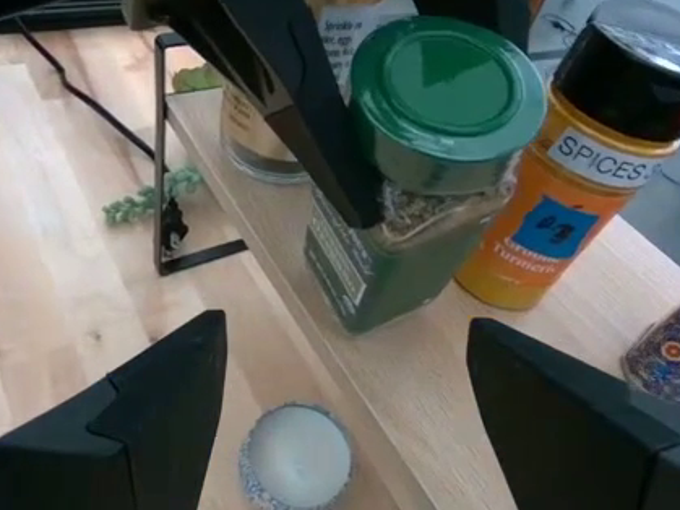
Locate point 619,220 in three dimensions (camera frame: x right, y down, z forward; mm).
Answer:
(151, -19, 296)

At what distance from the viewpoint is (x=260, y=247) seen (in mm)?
220

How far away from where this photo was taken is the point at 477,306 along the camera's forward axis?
0.747 ft

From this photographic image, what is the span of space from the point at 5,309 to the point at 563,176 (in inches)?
12.93

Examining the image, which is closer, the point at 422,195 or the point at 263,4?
the point at 263,4

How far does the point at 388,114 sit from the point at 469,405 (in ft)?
0.40

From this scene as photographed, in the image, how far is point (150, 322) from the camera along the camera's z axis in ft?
1.13

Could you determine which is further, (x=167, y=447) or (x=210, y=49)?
(x=210, y=49)

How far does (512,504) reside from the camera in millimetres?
175

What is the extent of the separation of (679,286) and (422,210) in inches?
8.03

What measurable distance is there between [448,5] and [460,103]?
0.143 feet

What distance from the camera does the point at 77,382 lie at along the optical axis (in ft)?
1.00

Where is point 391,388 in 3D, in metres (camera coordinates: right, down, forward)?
(0.018, 0.048, 0.191)

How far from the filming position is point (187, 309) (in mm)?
358

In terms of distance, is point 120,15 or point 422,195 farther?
point 120,15

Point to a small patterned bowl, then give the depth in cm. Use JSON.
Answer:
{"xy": [297, 450], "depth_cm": 28.3}

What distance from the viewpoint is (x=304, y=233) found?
229 mm

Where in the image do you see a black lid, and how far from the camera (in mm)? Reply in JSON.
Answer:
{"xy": [633, 78], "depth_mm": 156}

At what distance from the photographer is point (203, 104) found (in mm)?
268
